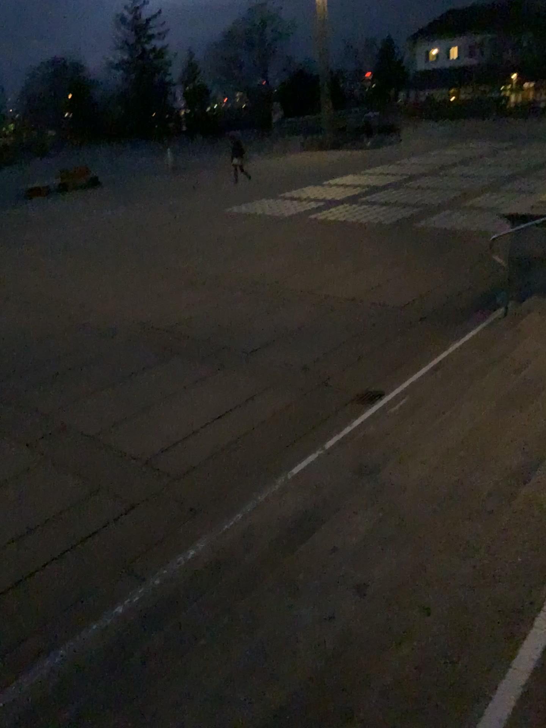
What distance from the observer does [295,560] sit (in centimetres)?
292

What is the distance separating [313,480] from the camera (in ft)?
12.9

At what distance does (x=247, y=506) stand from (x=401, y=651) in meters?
2.15

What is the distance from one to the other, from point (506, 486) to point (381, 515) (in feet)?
2.06

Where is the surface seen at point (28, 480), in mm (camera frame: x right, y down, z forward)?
(-1870, 958, 4656)

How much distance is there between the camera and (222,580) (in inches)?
121

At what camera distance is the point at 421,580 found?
91.0 inches

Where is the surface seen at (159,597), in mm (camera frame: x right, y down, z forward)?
(-594, 1274, 3199)

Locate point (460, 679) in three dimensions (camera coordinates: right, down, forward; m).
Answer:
(0.55, 0.94, 1.76)

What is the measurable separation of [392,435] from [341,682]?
7.64 feet

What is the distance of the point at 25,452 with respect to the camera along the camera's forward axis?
4969mm

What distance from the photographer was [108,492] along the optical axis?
4469 millimetres

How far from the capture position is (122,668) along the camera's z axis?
262 centimetres

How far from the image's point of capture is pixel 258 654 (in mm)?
2303

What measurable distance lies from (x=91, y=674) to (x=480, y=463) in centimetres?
210

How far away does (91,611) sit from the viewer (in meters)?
3.33

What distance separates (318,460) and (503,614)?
2353mm
